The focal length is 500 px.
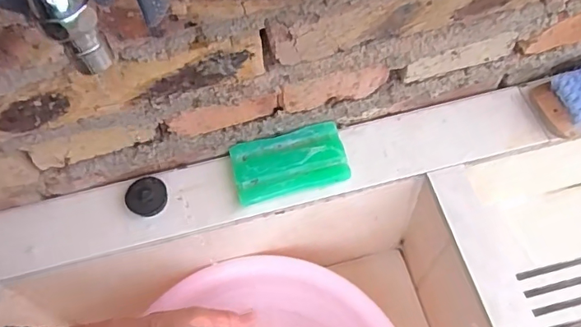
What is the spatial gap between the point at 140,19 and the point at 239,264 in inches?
11.07

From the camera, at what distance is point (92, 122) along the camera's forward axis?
1.302 ft

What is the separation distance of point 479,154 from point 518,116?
62 millimetres

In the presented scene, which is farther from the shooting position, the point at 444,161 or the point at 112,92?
the point at 444,161

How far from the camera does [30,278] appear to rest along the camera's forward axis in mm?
451

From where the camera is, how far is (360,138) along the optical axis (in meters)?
0.487

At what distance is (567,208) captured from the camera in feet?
1.883

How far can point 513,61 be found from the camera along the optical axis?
477 millimetres

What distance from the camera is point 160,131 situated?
439mm

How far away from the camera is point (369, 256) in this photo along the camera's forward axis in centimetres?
61.6

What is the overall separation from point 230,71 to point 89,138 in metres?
0.136

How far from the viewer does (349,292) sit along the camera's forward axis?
1.680 feet

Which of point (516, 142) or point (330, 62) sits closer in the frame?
point (330, 62)

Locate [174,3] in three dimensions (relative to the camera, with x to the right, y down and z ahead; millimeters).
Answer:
(-72, -99, 311)

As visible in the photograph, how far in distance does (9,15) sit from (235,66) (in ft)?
0.493

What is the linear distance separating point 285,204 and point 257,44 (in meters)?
0.155

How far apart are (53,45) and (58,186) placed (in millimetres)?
188

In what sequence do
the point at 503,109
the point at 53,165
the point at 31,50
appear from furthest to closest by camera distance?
the point at 503,109
the point at 53,165
the point at 31,50

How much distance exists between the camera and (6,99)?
1.153ft

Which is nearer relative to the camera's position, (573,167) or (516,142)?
(516,142)

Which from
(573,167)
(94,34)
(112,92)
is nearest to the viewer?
(94,34)

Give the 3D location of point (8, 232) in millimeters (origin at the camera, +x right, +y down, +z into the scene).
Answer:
(-258, 63, 462)

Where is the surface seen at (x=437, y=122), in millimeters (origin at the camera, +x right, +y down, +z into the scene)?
(144, -41, 493)
